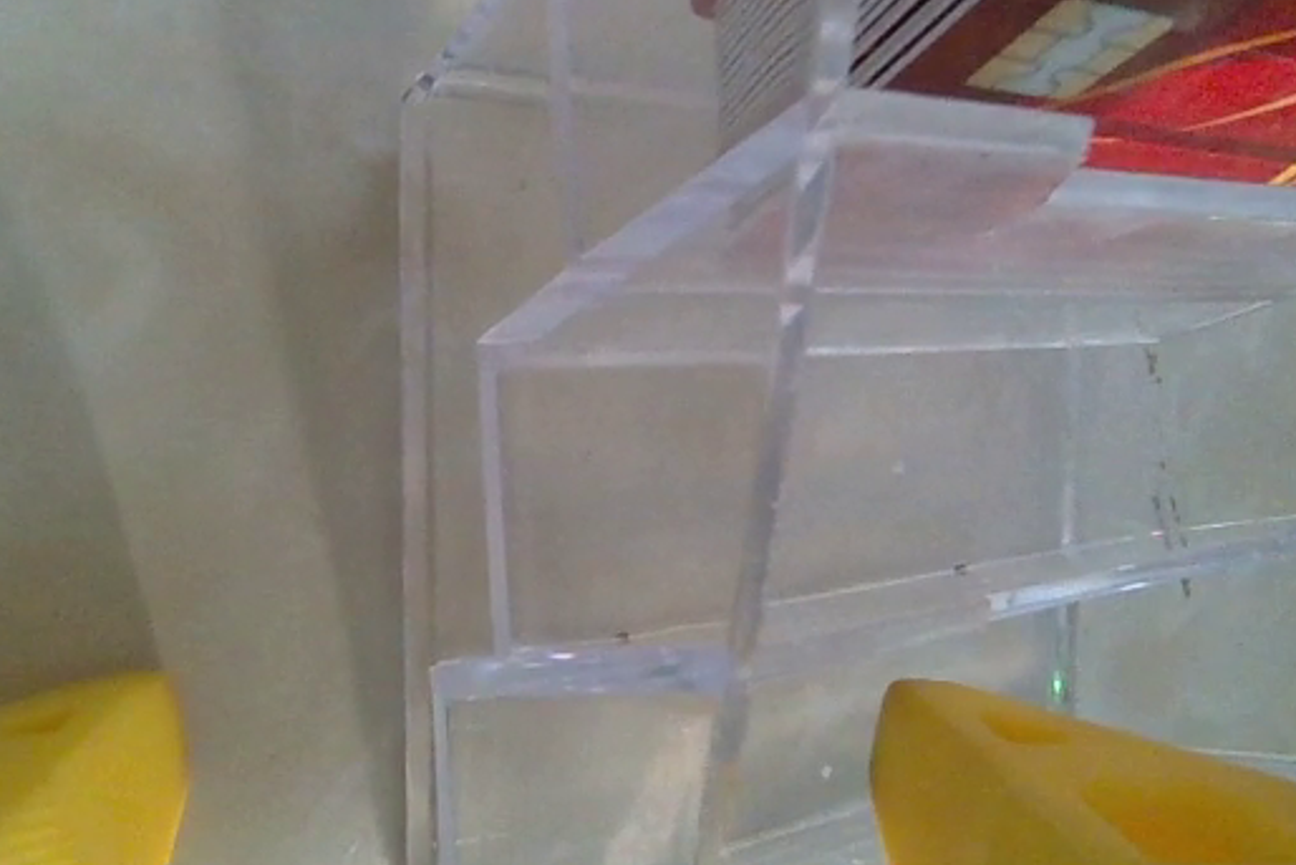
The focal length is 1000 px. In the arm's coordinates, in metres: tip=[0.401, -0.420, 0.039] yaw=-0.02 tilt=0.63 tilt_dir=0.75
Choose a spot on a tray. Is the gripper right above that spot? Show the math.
Tray: at (613, 485)
Going straight down, the gripper lands at: (455, 673)
Gap right in the image ~ 0.019 m
Gap up in the image ~ 0.019 m
Image right, in the arm's axes = (cos(yaw), sin(yaw)) = (cos(-0.02), sin(-0.02)) = (1.000, -0.020)
Image up, in the arm's axes = (-sin(yaw), cos(yaw)) = (0.020, 1.000)
Move = gap right * image right + gap up * image up = 0.019 * (1.000, -0.020) + 0.019 * (0.020, 1.000) = (0.019, 0.019) m
Goal = tip + move = (0.401, -0.420) + (0.019, 0.019) = (0.420, -0.401) m
Distance to move = sqrt(0.019**2 + 0.019**2) = 0.027 m
Lined up (within 0.02 m)? 0.027 >= 0.02, so no
